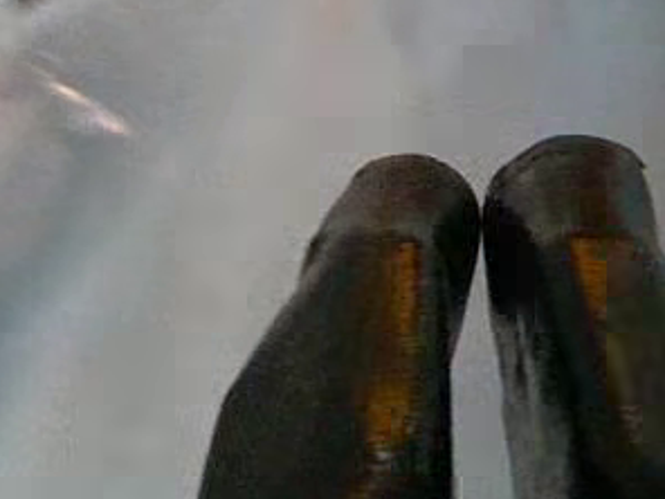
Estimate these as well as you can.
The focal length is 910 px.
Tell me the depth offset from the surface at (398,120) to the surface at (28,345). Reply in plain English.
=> In this image, the surface at (28,345) is behind the surface at (398,120) by roughly 4.8 cm.
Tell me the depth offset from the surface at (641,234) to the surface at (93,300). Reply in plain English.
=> In this image, the surface at (93,300) is behind the surface at (641,234) by roughly 12.0 cm.
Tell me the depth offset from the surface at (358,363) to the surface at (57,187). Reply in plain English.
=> In this image, the surface at (57,187) is behind the surface at (358,363) by roughly 15.9 cm.
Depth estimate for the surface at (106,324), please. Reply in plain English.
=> The camera depth at the surface at (106,324) is 19.7 cm.
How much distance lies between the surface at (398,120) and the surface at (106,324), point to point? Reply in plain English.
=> Taking depth into account, the surface at (398,120) and the surface at (106,324) are 7.8 cm apart.
